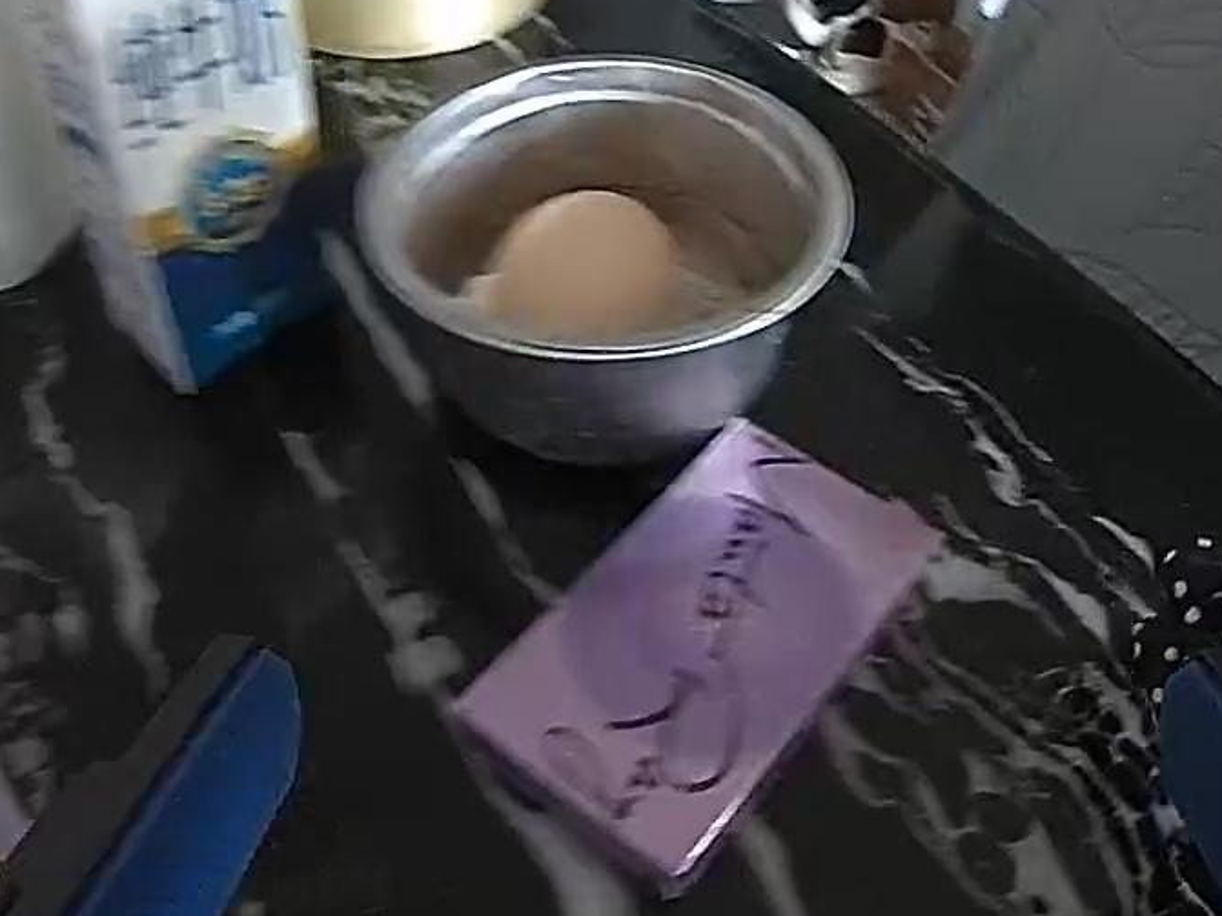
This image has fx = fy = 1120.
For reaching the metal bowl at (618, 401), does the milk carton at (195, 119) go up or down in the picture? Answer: down
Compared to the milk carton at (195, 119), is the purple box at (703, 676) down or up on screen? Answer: down
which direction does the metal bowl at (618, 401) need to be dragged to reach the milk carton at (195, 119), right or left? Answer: left
